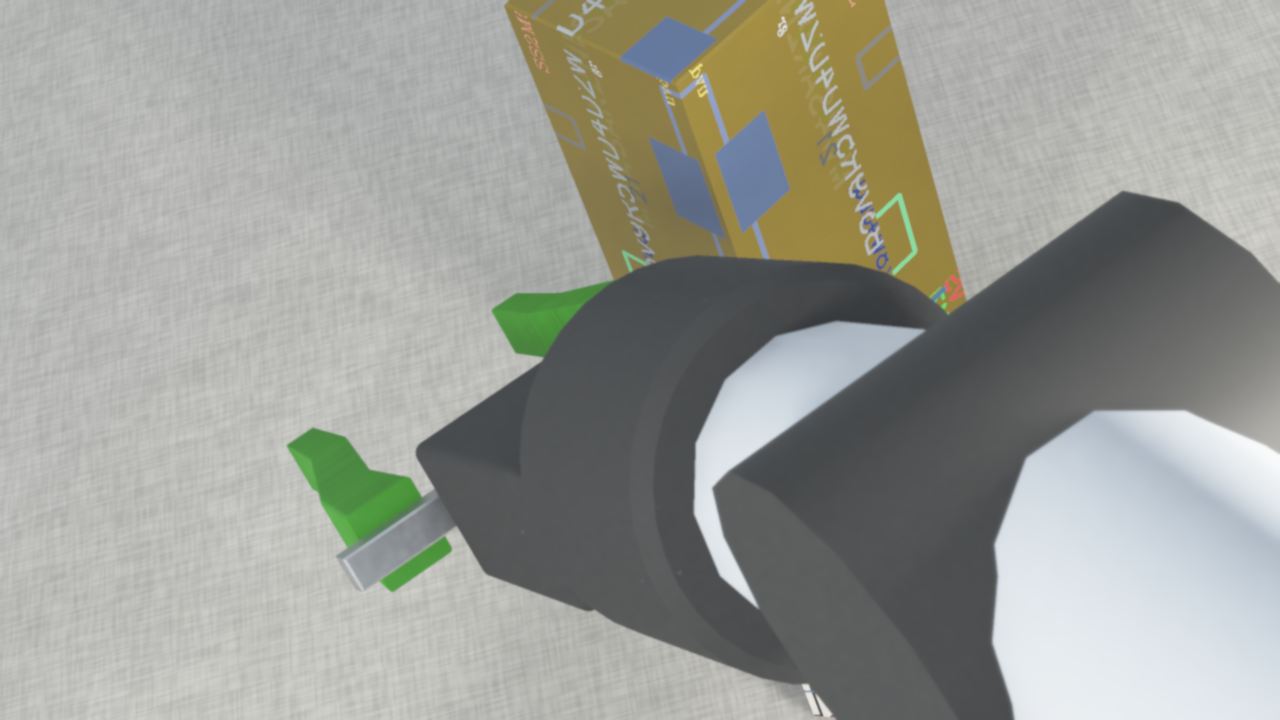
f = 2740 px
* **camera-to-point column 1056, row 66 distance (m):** 0.936
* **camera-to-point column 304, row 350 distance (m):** 0.943
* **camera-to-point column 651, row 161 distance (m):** 0.731
